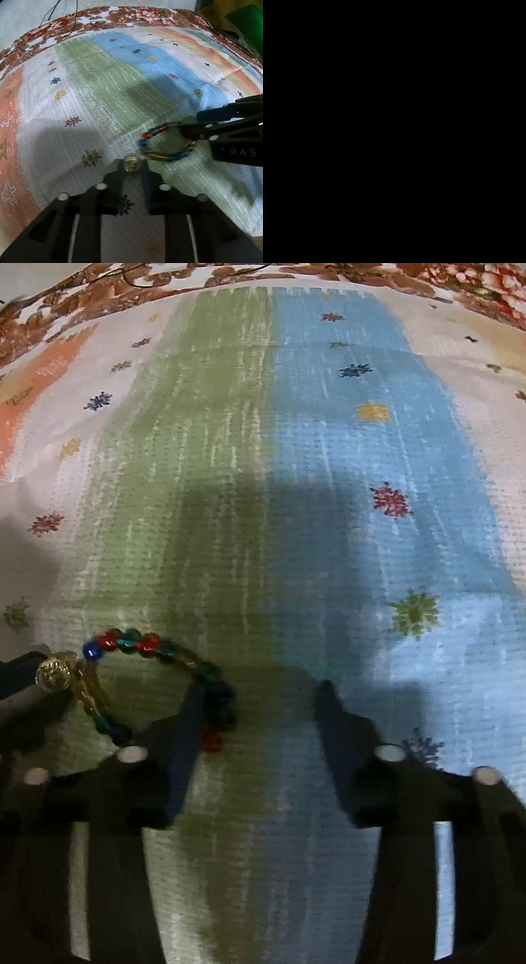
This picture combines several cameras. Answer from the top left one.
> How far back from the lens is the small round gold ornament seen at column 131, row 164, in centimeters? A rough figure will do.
12
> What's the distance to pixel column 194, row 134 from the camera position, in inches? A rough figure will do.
5
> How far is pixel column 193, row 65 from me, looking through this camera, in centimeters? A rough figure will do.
24
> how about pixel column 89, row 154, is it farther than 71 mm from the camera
yes
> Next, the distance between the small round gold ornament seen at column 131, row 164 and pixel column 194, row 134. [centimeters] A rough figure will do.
7
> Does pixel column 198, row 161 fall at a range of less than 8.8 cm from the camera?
no
